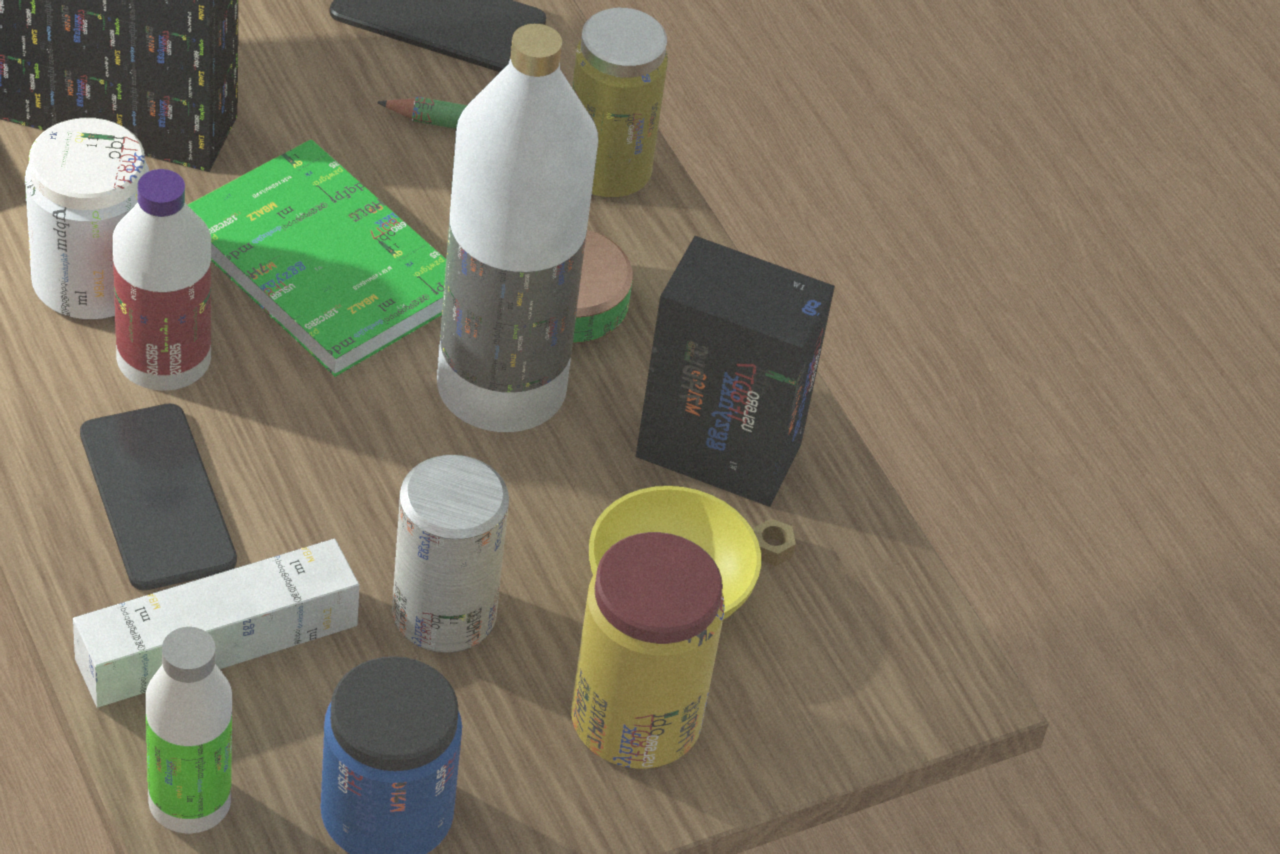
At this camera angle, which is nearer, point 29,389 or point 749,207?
point 29,389

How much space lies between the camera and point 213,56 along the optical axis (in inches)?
86.39

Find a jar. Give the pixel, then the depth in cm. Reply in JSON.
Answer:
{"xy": [647, 650], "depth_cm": 187.4}

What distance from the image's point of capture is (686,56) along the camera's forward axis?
12.204 ft

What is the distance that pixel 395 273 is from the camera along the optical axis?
2196 mm

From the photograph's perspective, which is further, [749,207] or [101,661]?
[749,207]

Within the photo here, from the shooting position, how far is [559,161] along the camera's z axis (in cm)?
196.3

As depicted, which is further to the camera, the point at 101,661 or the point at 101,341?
the point at 101,341

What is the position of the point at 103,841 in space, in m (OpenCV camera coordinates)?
(-0.492, 0.380, 2.939)

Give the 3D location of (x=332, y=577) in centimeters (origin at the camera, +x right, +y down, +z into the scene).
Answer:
(-19.1, 9.3, 198.7)

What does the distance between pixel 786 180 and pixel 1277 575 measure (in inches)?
28.43

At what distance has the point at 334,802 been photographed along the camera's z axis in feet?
6.156

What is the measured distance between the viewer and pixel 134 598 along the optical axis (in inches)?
79.32

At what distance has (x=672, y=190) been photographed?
2303mm

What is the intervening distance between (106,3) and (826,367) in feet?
4.547

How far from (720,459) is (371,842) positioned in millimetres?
377

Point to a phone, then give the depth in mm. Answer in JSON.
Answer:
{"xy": [157, 496], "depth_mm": 2060}

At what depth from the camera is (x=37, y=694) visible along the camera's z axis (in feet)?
9.969

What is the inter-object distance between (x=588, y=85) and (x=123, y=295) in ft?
1.191
